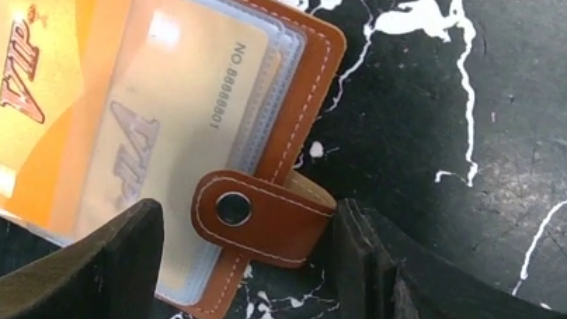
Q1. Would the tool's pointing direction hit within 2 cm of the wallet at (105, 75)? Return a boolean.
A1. false

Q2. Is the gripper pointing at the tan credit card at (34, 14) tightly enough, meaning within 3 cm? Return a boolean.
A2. false

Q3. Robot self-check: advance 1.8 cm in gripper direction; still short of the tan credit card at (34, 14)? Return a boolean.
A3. true

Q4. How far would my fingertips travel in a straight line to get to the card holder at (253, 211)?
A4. ~0.2 cm

